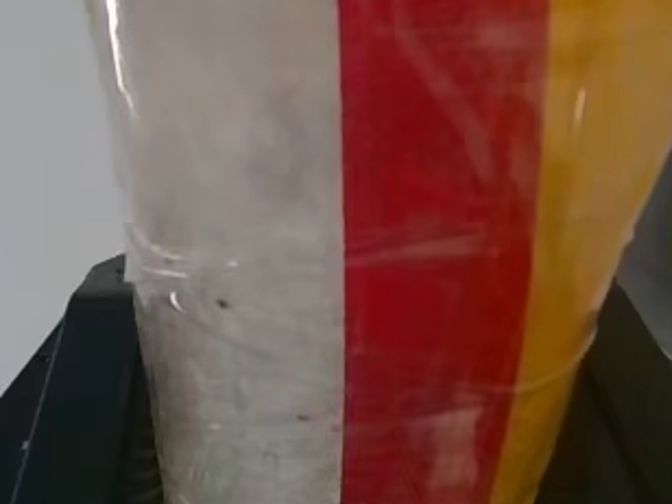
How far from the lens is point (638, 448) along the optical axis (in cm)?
6.4

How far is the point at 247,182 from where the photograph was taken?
0.197 ft

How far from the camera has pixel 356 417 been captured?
0.067m

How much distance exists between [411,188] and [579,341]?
1.9cm

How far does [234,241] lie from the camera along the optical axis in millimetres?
62

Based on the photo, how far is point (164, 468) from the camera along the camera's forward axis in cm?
7.3

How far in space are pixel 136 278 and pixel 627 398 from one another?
0.125 feet

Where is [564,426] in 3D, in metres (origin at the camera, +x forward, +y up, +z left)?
(0.070, -0.014, -0.018)

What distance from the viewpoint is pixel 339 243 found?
0.060 metres

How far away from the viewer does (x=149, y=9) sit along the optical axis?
2.28 inches

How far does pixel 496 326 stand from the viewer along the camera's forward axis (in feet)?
0.210

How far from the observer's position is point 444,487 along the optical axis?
7.1 centimetres

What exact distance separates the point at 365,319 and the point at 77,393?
0.076 feet

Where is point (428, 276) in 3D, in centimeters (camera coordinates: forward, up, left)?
(6.1, -0.2, -0.6)

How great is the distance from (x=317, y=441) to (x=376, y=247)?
0.017m

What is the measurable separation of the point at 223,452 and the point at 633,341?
0.110 ft

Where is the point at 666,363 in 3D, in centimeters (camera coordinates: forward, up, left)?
(6.9, -0.8, -2.5)
